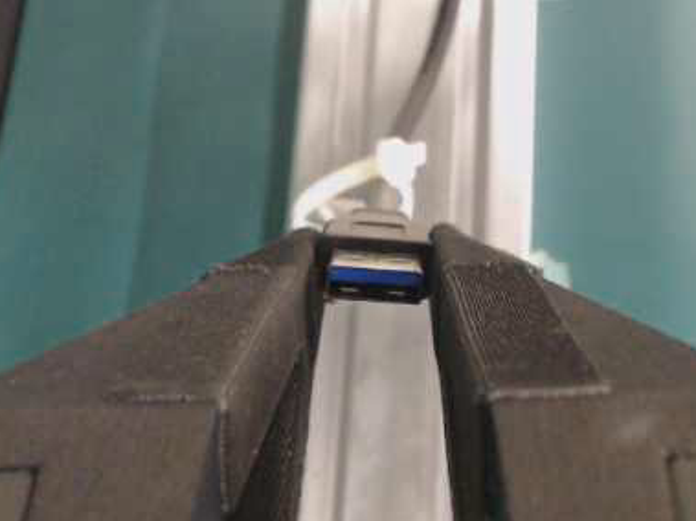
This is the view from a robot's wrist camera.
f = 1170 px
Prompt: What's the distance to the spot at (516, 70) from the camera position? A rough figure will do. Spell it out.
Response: thirty centimetres

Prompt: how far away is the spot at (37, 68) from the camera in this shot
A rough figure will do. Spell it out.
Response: thirty-three centimetres

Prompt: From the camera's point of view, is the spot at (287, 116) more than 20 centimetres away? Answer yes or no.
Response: yes

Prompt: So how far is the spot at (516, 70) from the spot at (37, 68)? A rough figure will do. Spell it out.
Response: fourteen centimetres

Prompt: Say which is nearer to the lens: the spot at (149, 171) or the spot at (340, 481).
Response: the spot at (340, 481)

